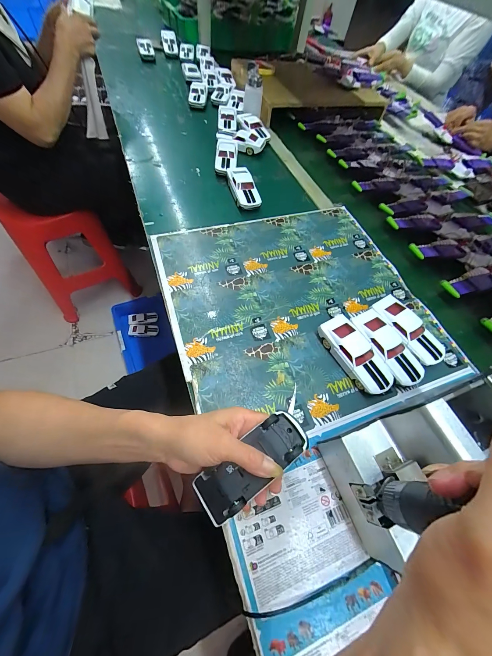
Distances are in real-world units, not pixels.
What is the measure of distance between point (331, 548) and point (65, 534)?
1.122ft

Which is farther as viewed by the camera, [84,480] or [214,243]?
[214,243]

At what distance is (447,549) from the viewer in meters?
0.102

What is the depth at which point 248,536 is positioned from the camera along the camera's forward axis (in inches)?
11.01

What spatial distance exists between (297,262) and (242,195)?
0.717 ft

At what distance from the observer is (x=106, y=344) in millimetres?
1163

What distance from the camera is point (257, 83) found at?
711mm

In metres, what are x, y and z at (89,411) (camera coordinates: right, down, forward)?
(-0.191, 0.102, 0.304)

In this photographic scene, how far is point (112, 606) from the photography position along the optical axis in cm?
33.4

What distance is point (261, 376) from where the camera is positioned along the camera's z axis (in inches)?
14.67

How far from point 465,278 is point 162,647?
78.3 cm

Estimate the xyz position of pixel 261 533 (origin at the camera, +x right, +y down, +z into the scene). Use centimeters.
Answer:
(1.7, 23.3, 28.2)

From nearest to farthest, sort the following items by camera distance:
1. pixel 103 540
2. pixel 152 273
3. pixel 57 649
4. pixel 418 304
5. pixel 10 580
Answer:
pixel 10 580
pixel 57 649
pixel 103 540
pixel 418 304
pixel 152 273

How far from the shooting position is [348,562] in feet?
0.908

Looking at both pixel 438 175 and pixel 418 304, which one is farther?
pixel 438 175

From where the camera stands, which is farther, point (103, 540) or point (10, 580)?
point (103, 540)

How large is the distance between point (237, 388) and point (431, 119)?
112.8 centimetres

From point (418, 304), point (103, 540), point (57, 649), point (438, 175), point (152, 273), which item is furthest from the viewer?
point (152, 273)

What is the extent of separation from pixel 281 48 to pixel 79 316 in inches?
58.82

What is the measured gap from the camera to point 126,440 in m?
0.275

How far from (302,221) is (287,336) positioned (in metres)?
0.297

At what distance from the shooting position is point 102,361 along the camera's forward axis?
1138mm

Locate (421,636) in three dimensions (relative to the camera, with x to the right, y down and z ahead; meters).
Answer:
(0.075, 0.132, 0.107)
